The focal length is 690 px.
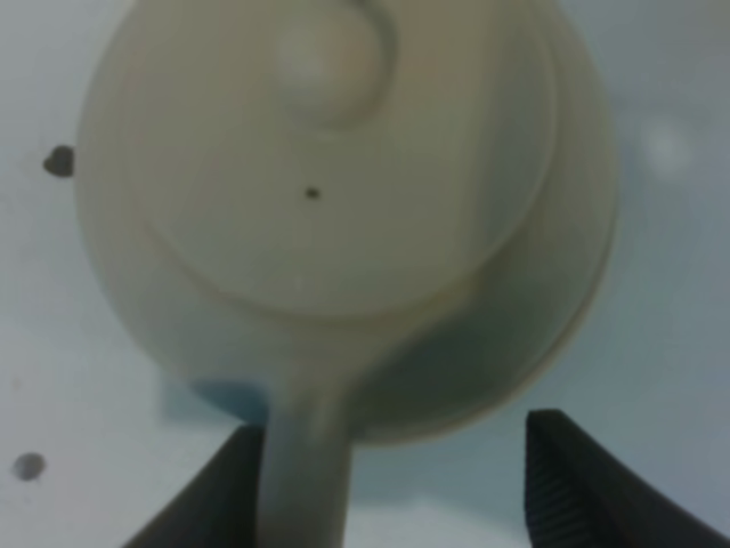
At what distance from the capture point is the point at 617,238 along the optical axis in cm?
16.6

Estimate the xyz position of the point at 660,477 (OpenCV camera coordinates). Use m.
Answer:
(0.069, 0.047, 0.165)

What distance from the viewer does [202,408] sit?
0.17 metres

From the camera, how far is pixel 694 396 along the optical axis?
6.49 inches

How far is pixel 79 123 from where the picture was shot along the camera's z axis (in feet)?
0.55

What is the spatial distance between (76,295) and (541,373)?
0.366 ft

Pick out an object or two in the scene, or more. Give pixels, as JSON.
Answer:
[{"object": "teapot", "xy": [332, 194]}]

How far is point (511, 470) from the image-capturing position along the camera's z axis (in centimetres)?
16.5

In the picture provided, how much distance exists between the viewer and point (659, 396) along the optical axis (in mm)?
165

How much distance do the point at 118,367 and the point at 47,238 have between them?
0.116ft

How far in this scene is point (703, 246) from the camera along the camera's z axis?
6.54 inches

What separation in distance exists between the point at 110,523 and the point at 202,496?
0.09m

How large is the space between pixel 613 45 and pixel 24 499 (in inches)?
6.95

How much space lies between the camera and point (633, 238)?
166 millimetres

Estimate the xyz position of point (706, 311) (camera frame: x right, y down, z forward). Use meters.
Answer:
(0.080, 0.008, 0.165)
